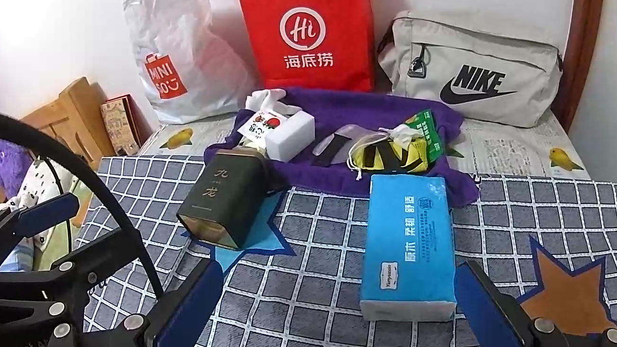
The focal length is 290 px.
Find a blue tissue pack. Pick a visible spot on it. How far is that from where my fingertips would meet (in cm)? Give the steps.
Where the fingertips would meet: at (341, 260), depth ≈ 12.9 cm
Blue tissue pack: at (408, 247), depth ≈ 26.3 cm
Forward = object depth - fingertip depth = 26.3 - 12.9 = 13.4 cm
Right of the fingertips ≈ 6.4 cm
Down from the fingertips ≈ 2.6 cm
Distance = sqrt(forward^2 + right^2 + down^2) = sqrt(13.4^2 + 6.4^2 + 2.6^2) = 15.1 cm
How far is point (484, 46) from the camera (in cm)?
42.7
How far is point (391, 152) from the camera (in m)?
0.39
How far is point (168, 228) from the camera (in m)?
0.38
